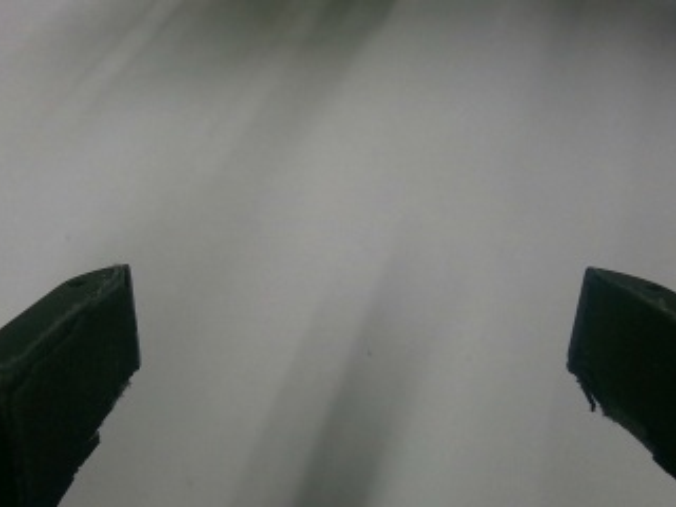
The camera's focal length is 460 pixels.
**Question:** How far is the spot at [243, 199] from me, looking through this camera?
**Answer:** 18.9 cm

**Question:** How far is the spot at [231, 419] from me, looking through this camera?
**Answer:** 15.0 cm

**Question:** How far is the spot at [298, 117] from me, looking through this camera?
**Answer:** 21.2 cm

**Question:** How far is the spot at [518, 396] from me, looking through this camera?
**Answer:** 16.6 cm

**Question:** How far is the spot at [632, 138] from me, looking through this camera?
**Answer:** 22.9 cm

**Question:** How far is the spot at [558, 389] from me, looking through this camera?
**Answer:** 16.8 cm

